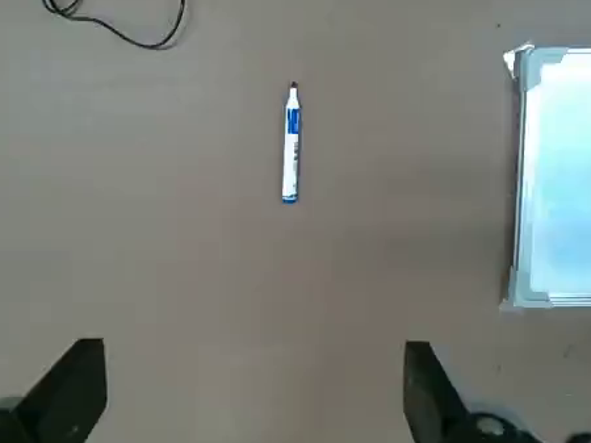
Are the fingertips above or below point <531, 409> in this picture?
above
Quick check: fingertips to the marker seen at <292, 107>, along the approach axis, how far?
0.436 m
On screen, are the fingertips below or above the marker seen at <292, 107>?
below
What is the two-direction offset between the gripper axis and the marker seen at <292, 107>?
right: 0.009 m, then up: 0.083 m
